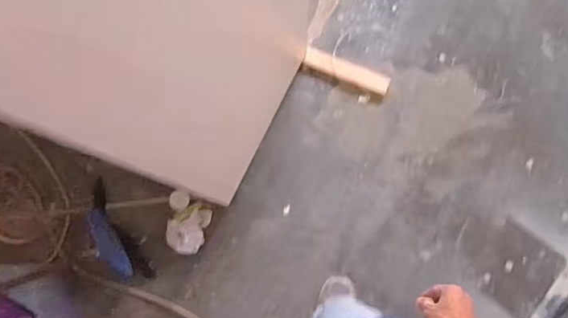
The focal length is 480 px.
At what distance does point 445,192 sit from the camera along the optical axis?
141.6 centimetres

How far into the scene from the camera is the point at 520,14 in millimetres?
1498

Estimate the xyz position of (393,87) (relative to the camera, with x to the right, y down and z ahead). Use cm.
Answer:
(34.2, -22.3, 146.9)

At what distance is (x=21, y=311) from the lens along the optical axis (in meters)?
1.014

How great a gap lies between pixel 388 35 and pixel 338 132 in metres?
0.350

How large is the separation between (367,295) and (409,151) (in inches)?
17.83

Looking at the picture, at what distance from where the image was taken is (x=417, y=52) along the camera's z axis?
4.889ft

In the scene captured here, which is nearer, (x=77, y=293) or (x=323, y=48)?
(x=77, y=293)

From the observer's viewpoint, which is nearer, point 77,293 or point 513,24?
point 77,293

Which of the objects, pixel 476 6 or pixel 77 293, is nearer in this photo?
pixel 77 293

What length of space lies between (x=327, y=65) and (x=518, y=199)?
0.707 meters

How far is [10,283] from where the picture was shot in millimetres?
1089

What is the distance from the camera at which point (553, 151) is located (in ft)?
4.680

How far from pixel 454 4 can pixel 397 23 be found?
0.636 feet

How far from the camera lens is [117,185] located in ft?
4.779

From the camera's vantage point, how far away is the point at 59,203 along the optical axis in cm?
144.0

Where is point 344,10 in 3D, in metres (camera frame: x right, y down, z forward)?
(0.194, -0.470, 1.510)

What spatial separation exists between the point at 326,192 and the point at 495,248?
528 mm

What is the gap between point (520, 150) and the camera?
1.419 meters

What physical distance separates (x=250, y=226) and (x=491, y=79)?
2.861 ft

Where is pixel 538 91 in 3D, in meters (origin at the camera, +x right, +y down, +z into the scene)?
(0.796, -0.212, 1.463)
